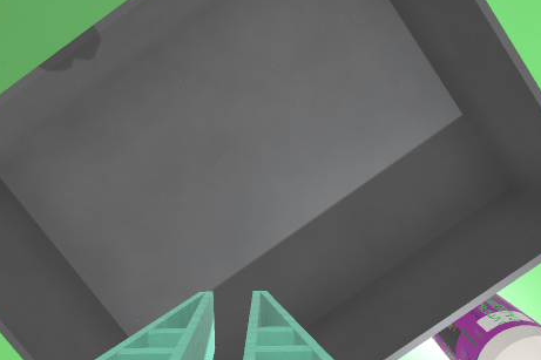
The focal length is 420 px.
Q1. How far the fingers are from the bin at pixel [262, 154]?
A1. 203mm.

Q2. Lateral shift needed to align the end effector with pixel [367, 40]?
A2. 79mm right.

Q3. How far must the jaws travel forward to reach the level of pixel [367, 40]?
A3. 203mm.

Q4. State the up/down offset of pixel [367, 40] from the gripper's pointing line in the gripper's own frame.
A4. 109mm up.

